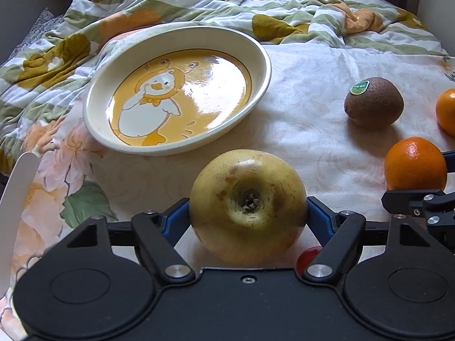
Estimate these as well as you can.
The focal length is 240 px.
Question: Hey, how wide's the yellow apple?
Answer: 6.4 centimeters

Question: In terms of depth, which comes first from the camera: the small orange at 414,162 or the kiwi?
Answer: the small orange

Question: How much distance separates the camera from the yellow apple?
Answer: 11.9 centimeters

